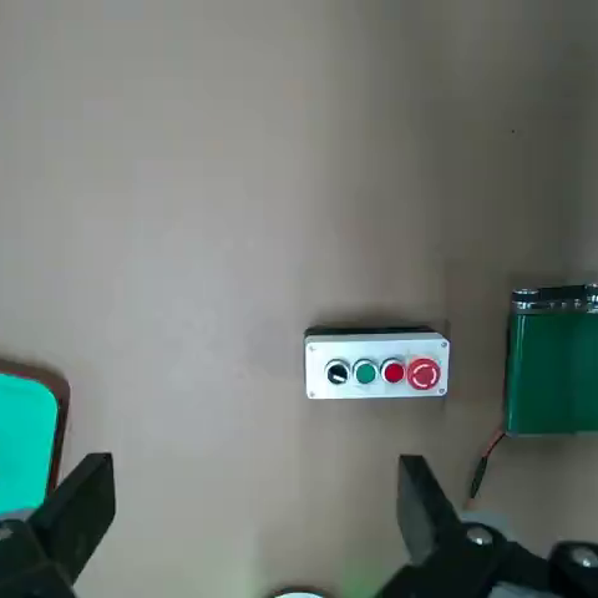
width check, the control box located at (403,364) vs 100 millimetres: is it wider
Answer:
No
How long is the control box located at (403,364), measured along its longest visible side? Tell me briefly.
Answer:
around 170 millimetres
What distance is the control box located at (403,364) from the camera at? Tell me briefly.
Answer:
568 millimetres from the camera.
